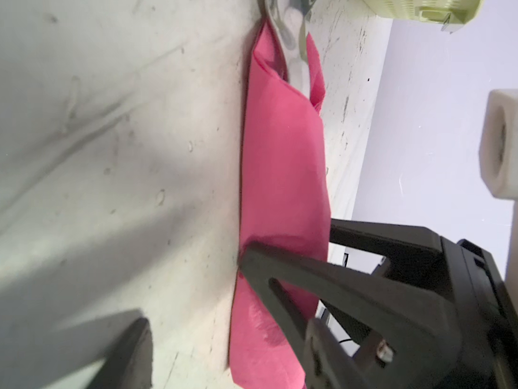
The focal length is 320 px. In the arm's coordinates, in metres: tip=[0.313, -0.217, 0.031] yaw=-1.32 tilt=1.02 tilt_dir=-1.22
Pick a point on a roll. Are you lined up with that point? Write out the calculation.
Roll: pixel (280, 171)
Going straight down, the gripper lands at: (168, 307)
Offset right in the picture ≈ 0.049 m
Offset up in the picture ≈ 0.030 m
Picture right, in the arm's axes = (cos(yaw), sin(yaw)) = (cos(-1.32), sin(-1.32)) = (0.248, -0.969)
Picture up, in the arm's axes = (-sin(yaw), cos(yaw)) = (0.969, 0.248)
Move = offset right × picture right + offset up × picture up = 0.049 × (0.248, -0.969) + 0.030 × (0.969, 0.248) = (0.041, -0.040) m
Target = tip + move = (0.313, -0.217) + (0.041, -0.040) = (0.354, -0.257) m
Length of the move = √(0.041² + (-0.040)²) = 0.057 m
Lined up (within 0.02 m)? 0.057 ≥ 0.02, so no
